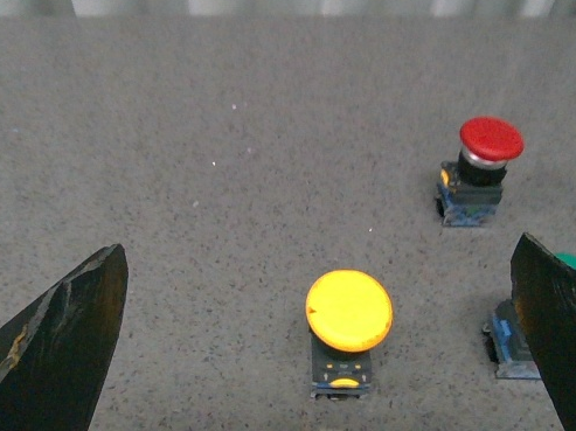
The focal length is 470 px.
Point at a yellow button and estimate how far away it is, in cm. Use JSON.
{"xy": [347, 305], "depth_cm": 20.6}
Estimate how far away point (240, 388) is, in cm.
24.9
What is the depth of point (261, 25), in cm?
55.9
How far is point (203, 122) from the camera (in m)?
0.418
